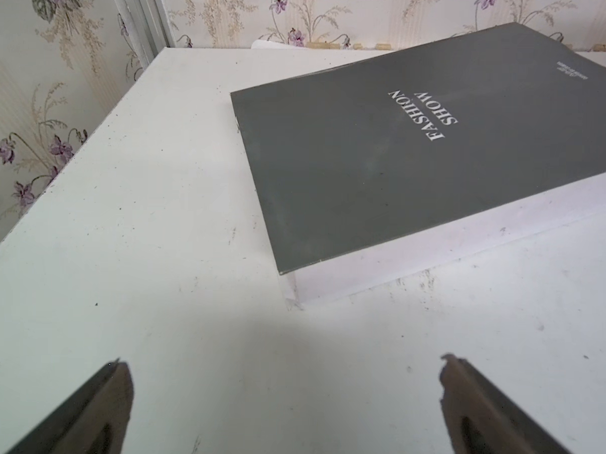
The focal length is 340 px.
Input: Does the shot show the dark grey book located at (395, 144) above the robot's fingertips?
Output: Yes.
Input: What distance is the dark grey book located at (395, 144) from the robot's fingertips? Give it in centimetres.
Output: Approximately 15.9 cm.
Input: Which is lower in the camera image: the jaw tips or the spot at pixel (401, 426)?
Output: The spot at pixel (401, 426).
